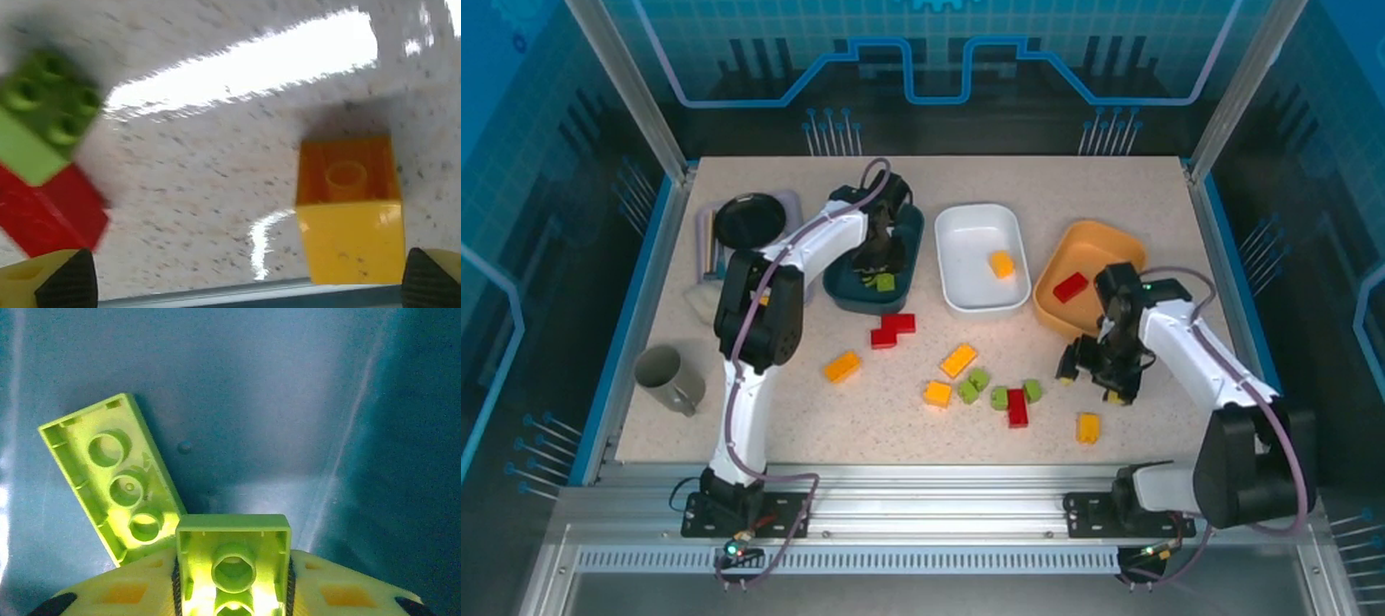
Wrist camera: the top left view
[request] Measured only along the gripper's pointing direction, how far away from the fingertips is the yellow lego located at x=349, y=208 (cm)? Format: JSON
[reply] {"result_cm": 4.1}
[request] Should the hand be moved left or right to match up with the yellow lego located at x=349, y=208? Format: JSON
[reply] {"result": "right"}
